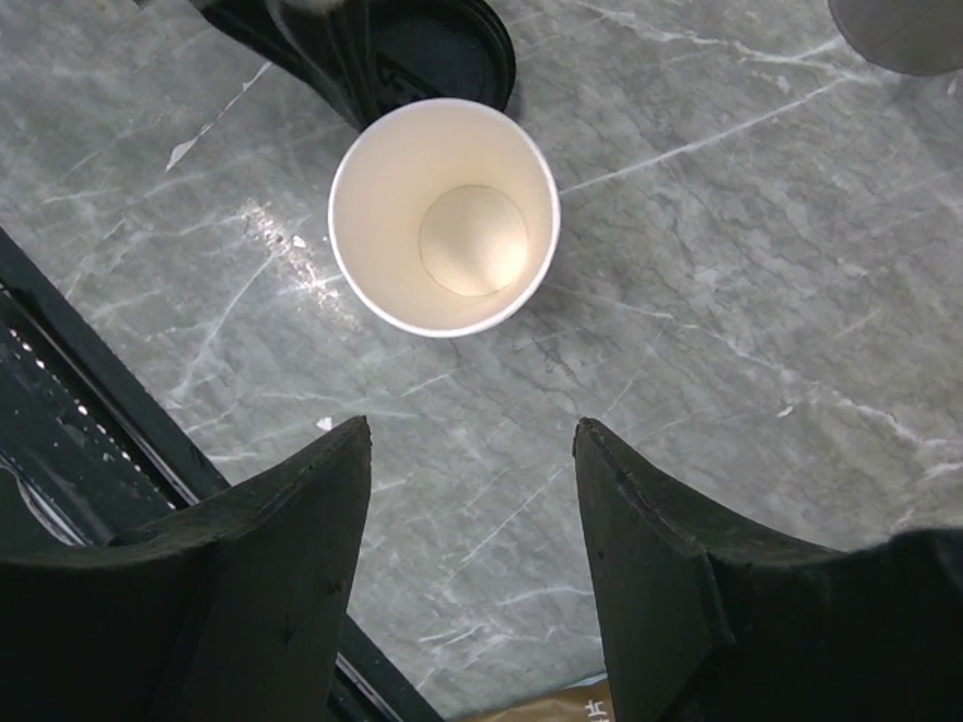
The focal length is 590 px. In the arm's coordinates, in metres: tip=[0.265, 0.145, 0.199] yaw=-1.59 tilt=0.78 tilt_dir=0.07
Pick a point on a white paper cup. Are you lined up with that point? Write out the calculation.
White paper cup: pixel (443, 206)
Going straight down, the gripper lands at: (515, 358)
Offset right in the picture: about -0.040 m
Offset up in the picture: about 0.084 m
Picture right, in the arm's axes = (cos(yaw), sin(yaw)) = (cos(-1.59), sin(-1.59)) = (-0.019, -1.000)
Picture up, in the arm's axes = (-sin(yaw), cos(yaw)) = (1.000, -0.019)
Move = offset right * picture right + offset up * picture up = -0.040 * (-0.019, -1.000) + 0.084 * (1.000, -0.019) = (0.085, 0.038) m
Target = tip + move = (0.265, 0.145) + (0.085, 0.038) = (0.350, 0.183) m
Distance to move = sqrt(0.085^2 + 0.038^2) = 0.093 m
Lined up (within 0.02 m)? 0.093 >= 0.02, so no
